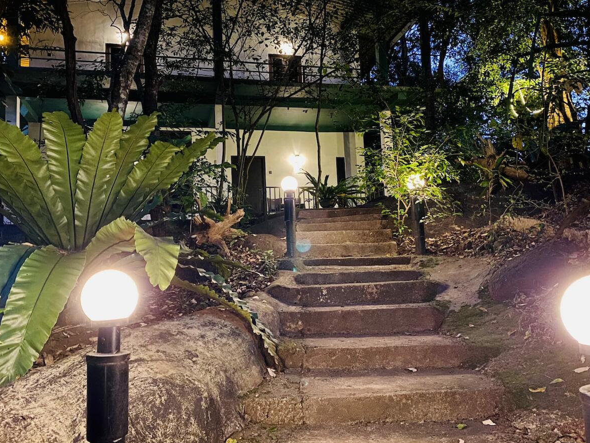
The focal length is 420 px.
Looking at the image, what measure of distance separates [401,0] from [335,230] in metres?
5.13

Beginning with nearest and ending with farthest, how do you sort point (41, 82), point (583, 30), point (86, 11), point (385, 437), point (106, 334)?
point (106, 334)
point (385, 437)
point (583, 30)
point (41, 82)
point (86, 11)

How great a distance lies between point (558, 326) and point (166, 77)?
7619mm

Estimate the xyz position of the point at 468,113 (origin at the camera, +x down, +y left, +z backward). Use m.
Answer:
(-2.24, -3.61, -8.60)

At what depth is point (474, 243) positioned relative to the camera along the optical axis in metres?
5.33

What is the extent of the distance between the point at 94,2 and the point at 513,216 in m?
11.3

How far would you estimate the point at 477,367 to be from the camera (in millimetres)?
2917

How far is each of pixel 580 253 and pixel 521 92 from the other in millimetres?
4198

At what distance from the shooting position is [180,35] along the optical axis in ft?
30.5

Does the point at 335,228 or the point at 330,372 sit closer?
the point at 330,372

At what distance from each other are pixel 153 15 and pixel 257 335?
3142 mm

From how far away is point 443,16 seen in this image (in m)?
8.39

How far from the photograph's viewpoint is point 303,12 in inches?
389

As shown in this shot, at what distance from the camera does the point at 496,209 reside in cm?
645

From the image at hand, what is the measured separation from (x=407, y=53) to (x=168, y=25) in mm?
6823

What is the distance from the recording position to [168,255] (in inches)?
73.8

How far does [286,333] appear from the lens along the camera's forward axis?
3.66m

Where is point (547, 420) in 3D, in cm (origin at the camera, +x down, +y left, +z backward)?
(102, -130, -216)

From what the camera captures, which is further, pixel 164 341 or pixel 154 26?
pixel 154 26

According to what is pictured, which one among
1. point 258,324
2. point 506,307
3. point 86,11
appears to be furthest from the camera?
point 86,11

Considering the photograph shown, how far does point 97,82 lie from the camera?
763 cm

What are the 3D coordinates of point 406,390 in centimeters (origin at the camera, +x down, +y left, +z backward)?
(104, -68, -258)

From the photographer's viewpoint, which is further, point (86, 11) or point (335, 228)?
point (86, 11)
